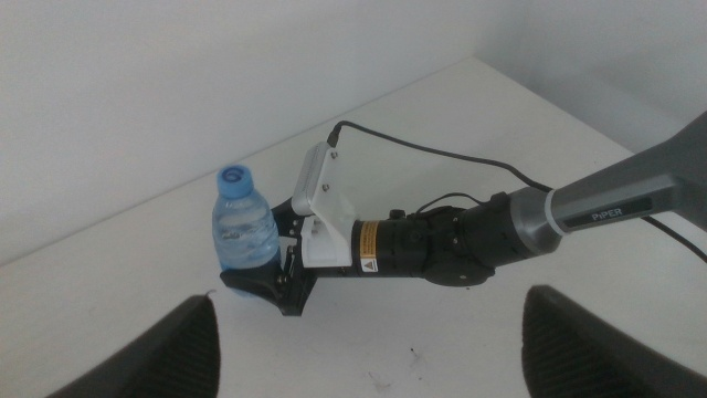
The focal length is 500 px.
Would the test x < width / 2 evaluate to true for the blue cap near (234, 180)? yes
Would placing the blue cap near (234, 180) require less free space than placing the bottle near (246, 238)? yes
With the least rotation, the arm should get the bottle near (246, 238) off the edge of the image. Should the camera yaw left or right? right
